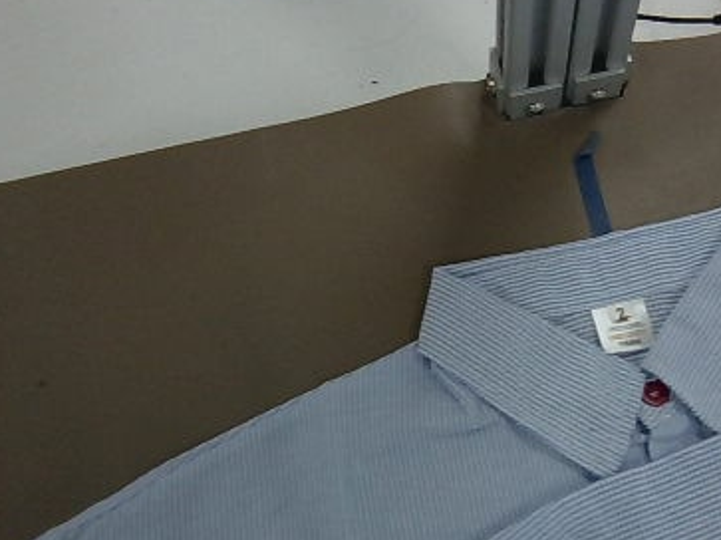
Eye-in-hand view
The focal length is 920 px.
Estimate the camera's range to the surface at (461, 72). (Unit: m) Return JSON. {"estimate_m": 0.621}
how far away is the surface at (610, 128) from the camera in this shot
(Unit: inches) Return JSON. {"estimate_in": 18.4}
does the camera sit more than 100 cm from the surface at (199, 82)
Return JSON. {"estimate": false}
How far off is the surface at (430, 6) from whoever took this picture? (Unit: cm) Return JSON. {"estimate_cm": 64.8}
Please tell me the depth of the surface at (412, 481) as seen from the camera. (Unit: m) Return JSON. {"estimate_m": 0.409}
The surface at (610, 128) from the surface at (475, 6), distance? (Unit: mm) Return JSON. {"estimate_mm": 214}
